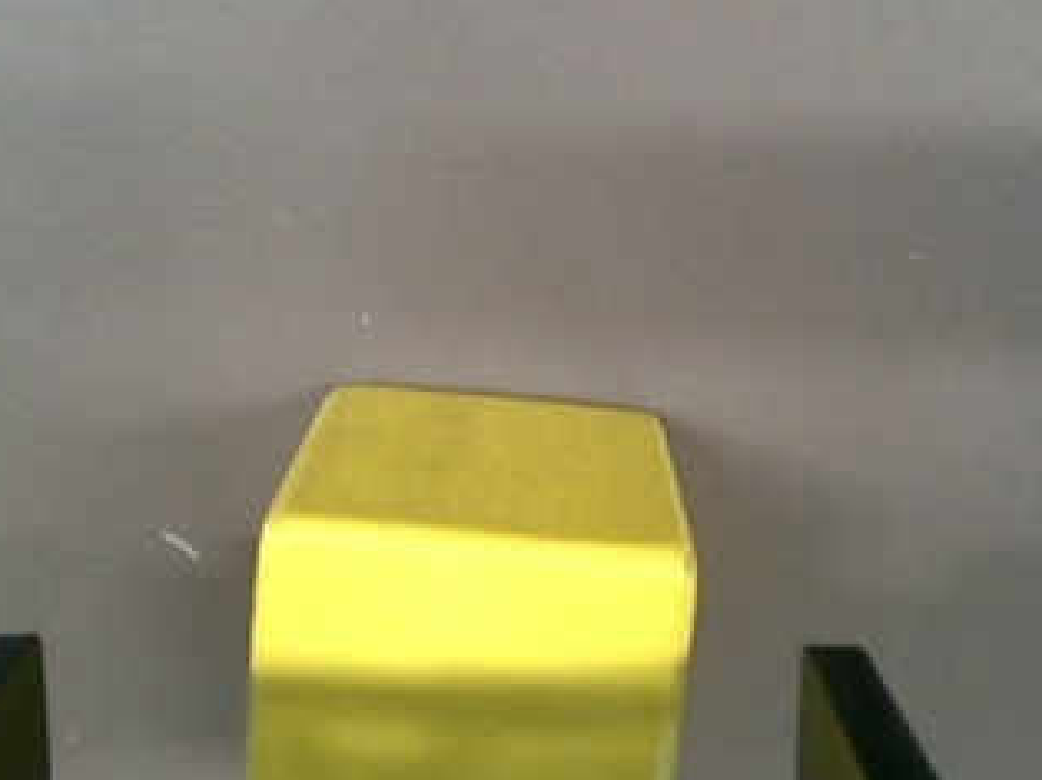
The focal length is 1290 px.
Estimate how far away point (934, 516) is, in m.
0.19
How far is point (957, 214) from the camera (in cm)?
18.1
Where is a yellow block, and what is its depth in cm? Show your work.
Location: (479, 562)
Edges: (254, 635), (681, 675)
Size in the image = √((681 - 254)² + (675 - 635)²) = 429 px
True size ≈ 4.8 cm
Distance from the camera = focal length · true size / size in the image = 1290 · 4.8 / 429 = 14.4 cm
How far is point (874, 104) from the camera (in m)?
0.18
